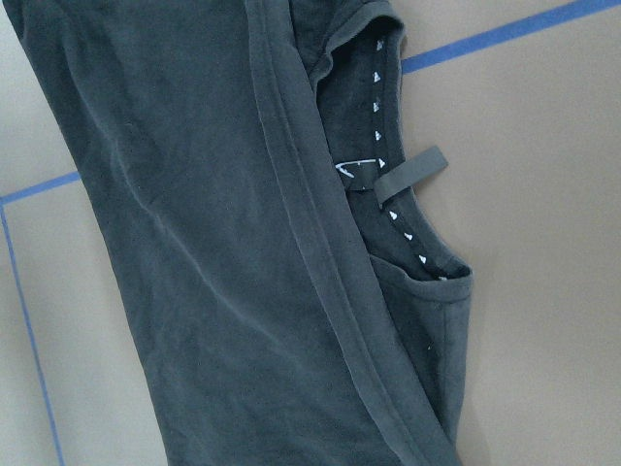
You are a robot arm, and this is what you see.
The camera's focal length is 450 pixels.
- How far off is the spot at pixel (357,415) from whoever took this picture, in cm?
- It's roughly 36cm from the lens.
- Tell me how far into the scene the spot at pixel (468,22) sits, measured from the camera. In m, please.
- Approximately 0.29m.
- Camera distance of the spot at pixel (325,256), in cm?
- Depth: 33cm.
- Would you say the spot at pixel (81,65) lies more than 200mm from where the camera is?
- yes
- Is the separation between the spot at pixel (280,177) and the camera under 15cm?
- no
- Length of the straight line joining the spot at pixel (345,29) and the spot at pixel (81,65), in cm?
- That's roughly 27cm.
